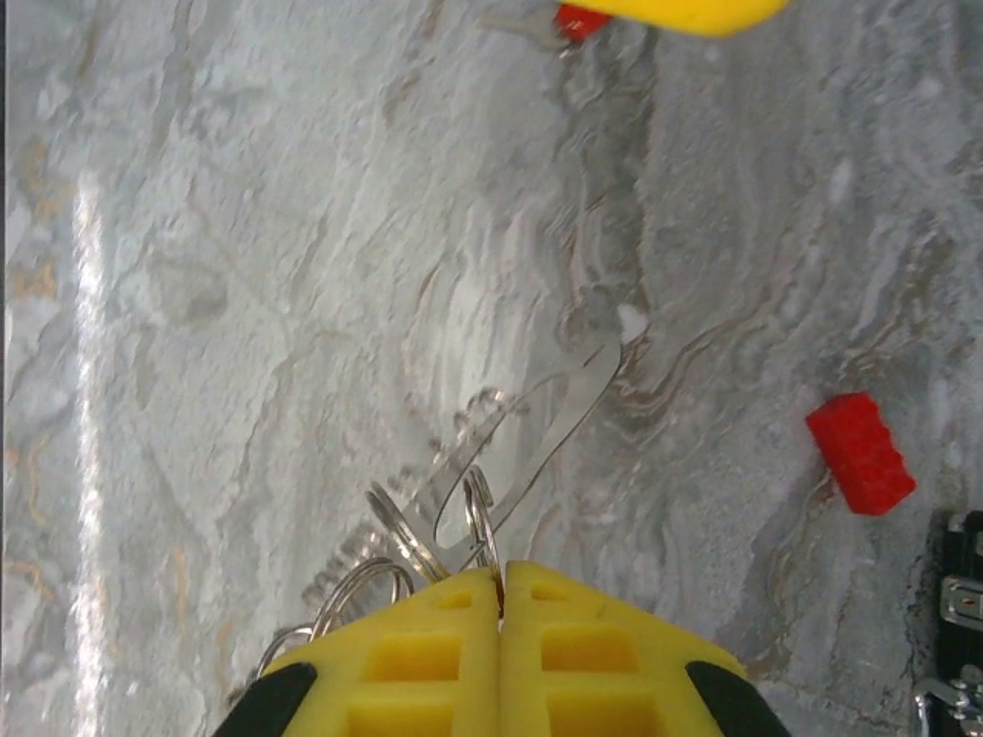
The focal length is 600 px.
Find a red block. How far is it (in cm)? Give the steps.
Pixel: (851, 433)
Edges: (833, 398), (889, 509)
Size in pixels = √((889 − 833)² + (509 − 398)²) = 124 px
Actual size ≈ 6.8 cm
Depth = focal length × actual size ÷ size in pixels = 600 × 6.8 ÷ 124 = 32.9 cm
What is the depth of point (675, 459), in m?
0.32
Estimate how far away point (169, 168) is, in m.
0.27
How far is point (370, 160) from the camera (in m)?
0.30
